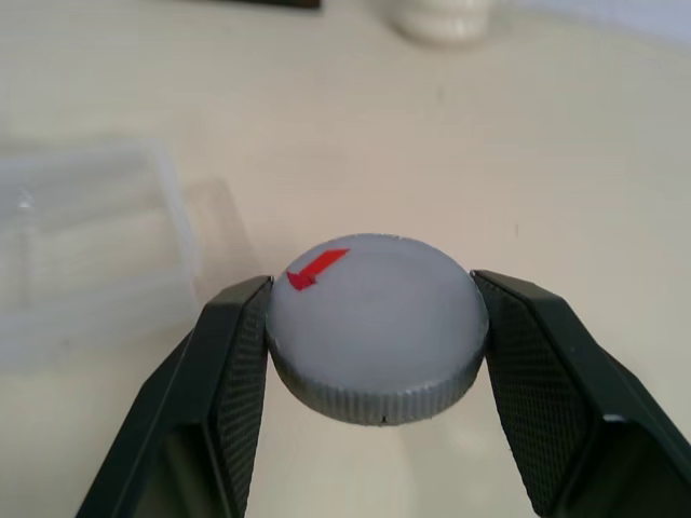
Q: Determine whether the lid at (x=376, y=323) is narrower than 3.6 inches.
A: yes
